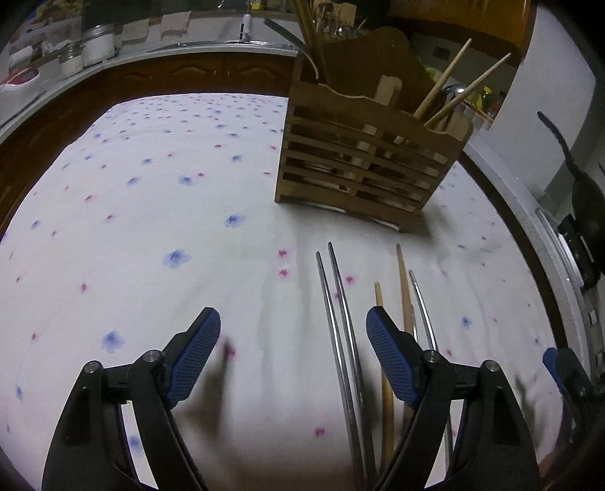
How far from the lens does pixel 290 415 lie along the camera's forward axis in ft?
0.369

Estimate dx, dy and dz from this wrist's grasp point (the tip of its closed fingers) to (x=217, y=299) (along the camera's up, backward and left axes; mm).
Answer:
(0, -18, 49)

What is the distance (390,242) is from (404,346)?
5.81 inches

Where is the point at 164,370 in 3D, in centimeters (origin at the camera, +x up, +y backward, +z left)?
(-4.3, -6.5, 4.5)

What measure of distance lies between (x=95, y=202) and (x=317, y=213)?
230 mm

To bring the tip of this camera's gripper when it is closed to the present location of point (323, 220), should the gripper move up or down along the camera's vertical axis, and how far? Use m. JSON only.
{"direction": "up", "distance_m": 0.060}

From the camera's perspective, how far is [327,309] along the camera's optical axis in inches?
6.27

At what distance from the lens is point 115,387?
0.054 m

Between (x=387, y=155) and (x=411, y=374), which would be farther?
(x=387, y=155)

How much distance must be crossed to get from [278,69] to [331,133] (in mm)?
1050

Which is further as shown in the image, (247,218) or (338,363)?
(247,218)

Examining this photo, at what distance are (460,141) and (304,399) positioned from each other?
21.6cm

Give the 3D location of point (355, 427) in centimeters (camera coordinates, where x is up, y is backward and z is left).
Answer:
(-11.3, -11.1, -4.0)

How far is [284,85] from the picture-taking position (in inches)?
37.11

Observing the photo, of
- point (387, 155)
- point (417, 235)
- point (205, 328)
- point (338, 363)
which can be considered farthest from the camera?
point (417, 235)

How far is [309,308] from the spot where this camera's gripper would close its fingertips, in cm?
3.1

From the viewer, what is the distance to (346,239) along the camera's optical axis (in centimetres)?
20.2

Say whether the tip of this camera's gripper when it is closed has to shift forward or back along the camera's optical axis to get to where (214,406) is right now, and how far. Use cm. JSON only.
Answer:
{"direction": "back", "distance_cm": 2.3}

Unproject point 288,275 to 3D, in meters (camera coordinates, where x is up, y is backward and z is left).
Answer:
(-0.020, -0.170, 0.002)

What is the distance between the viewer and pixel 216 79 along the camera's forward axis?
2.867 ft

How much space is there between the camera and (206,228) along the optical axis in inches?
7.15

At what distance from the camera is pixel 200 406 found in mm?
105

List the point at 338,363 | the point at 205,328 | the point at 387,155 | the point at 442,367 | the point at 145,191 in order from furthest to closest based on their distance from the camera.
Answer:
the point at 145,191 > the point at 387,155 > the point at 338,363 > the point at 205,328 > the point at 442,367

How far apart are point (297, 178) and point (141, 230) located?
0.468 ft

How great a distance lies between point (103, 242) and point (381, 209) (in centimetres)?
25.6

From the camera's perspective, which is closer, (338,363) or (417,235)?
(338,363)

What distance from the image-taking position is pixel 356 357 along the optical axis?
14.1cm
